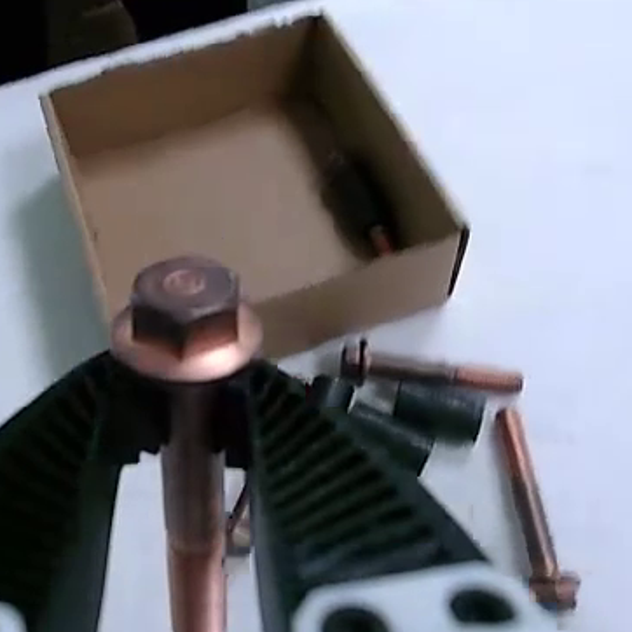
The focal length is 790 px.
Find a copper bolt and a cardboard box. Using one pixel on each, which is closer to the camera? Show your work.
Copper bolt: pixel (554, 587), depth: about 28.7 cm
Cardboard box: pixel (184, 156), depth: about 44.6 cm
Depths: 28.7 < 44.6
Closer to the camera: copper bolt
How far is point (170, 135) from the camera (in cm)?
45.5
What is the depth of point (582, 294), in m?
0.369
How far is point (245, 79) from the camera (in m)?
0.446
